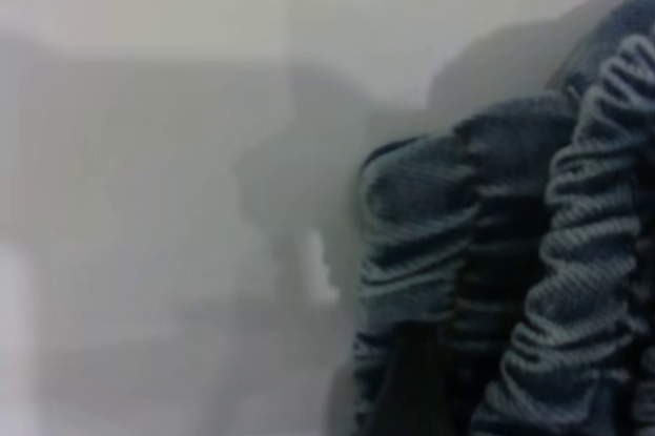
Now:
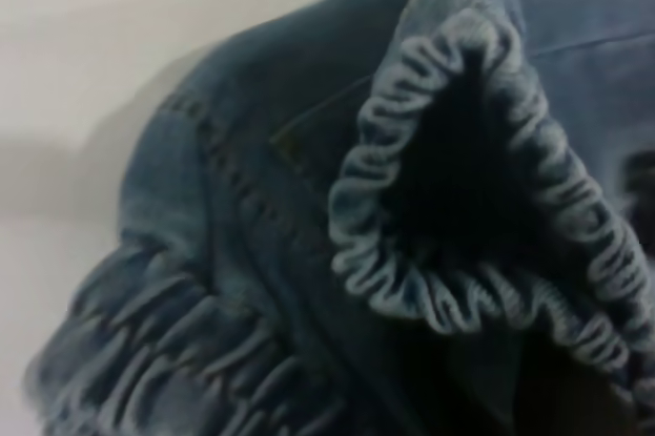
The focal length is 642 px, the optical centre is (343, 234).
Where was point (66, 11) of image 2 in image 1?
out of view
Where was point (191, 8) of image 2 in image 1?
out of view
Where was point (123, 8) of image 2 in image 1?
out of view
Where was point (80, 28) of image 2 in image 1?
out of view
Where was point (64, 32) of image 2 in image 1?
out of view
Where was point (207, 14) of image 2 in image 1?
out of view
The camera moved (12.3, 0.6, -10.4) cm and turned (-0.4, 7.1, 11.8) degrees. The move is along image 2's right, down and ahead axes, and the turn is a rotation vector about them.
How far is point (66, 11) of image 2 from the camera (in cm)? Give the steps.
In image 1: out of view, so can't triangulate
Depth ~ 22.1 cm
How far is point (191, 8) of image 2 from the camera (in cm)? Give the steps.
In image 1: out of view, so can't triangulate
Depth ~ 24.3 cm
